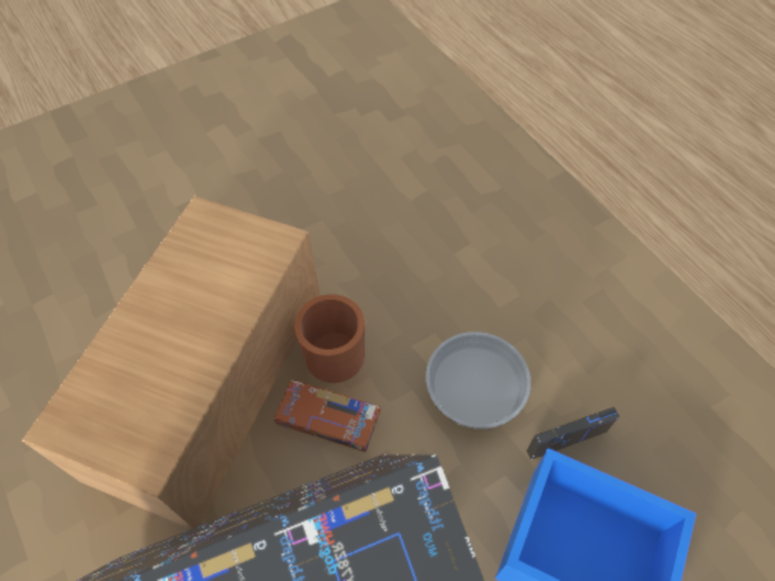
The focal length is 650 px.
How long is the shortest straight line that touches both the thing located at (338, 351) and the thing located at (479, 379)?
4 cm
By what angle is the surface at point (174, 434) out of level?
0°
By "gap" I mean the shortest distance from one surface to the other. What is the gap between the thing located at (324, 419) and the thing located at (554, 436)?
10 cm
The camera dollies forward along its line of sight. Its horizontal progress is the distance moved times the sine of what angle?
32°
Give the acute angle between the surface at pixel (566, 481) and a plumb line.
1°
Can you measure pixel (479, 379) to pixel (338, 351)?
10 cm
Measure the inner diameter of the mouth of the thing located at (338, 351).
4 cm
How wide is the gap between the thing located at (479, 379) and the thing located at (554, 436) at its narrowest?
2 cm
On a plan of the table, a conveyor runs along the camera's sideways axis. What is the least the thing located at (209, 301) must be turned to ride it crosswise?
22°
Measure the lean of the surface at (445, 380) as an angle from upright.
90°
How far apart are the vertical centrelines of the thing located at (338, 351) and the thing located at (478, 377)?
10 cm
